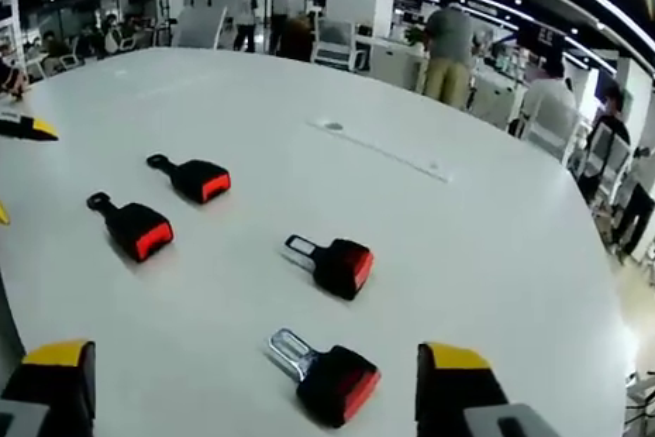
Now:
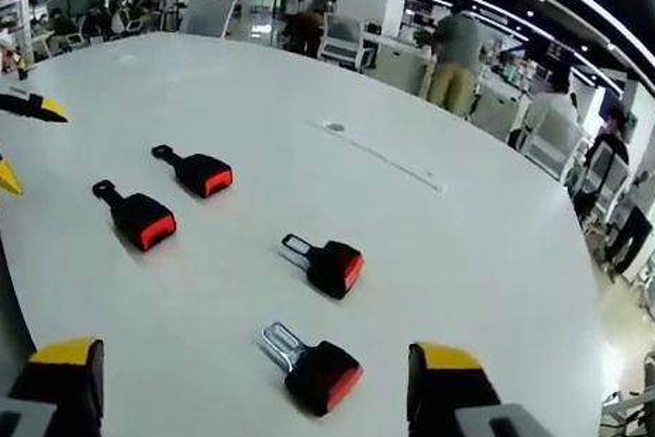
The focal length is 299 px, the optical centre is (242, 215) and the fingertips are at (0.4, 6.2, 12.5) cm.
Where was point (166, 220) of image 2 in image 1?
[163, 228]
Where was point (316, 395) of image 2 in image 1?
[331, 404]
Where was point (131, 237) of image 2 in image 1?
[127, 248]
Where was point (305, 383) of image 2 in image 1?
[318, 392]
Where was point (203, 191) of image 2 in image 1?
[200, 197]
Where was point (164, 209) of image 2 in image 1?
[160, 217]
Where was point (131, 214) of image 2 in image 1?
[127, 225]
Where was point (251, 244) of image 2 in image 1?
[252, 248]
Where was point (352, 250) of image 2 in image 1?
[361, 247]
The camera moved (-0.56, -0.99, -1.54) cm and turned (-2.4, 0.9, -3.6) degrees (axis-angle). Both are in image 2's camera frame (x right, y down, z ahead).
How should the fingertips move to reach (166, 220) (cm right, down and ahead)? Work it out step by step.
Same point in image 1: (163, 228)
Lens distortion: small
With the camera's turn undone = (163, 228) rotated by (2.4, -0.9, 3.6) degrees = (158, 210)
Disparity in y = 210 − 220 = -10 px
Pixels from centre = 210 − 215 = -5 px
Depth = (focal length × move down − pixels from centre × move ahead) ÷ disparity = (299 × (-0.99) − (-5) × (-1.54)) ÷ (-10) = (-296.01 − 7.7) ÷ (-10) = -303.71 ÷ (-10) = 30.4 cm
Right of the camera = (x − centre x) × depth ÷ focal length = (166 − 242) × 30.4 ÷ 299 = -7.7 cm
Down from the camera = (y − centre y) × depth ÷ focal length = (220 − 215) × 30.4 ÷ 299 = 0.5 cm
From the fingertips = (right, down, depth) − fingertips = (-7.7, 0.5, 30.4) − (0.4, 6.2, 12.5) = (-8.1, -5.7, 17.9) cm
Between the fingers? no
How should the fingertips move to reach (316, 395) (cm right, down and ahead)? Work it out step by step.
Same point in image 1: (331, 404)
Lens distortion: too large to triangulate
Estimated depth ≈ 18.0 cm
Right of the camera ≈ 5.2 cm
Down from the camera ≈ 12.8 cm
From the fingertips = (right, down, depth) − fingertips = (5.2, 12.8, 18.0) − (0.4, 6.2, 12.5) = (4.8, 6.6, 5.5) cm
Between the fingers? no
